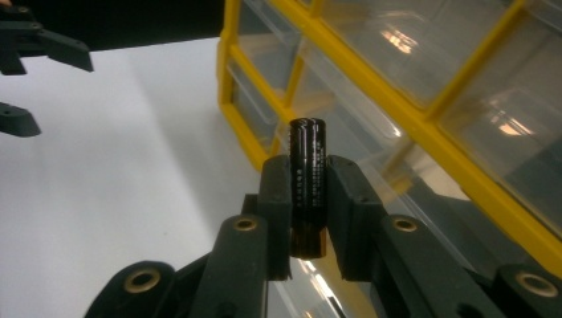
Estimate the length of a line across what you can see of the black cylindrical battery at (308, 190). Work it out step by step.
Physical size ≈ 4.4 cm
Edges: (308, 118), (308, 257)
Size in pixels = 257 - 118 = 139 px
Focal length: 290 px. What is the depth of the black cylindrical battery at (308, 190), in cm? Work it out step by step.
Depth = focal length × physical size / size in pixels = 290 × 4.4 / 139 = 9.2 cm
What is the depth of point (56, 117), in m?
0.375
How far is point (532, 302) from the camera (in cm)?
5.1
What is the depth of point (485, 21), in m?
0.139
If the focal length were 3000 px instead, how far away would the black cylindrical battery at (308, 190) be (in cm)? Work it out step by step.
Depth = focal length × physical size / size in pixels = 3000 × 4.4 / 139 = 95.0 cm
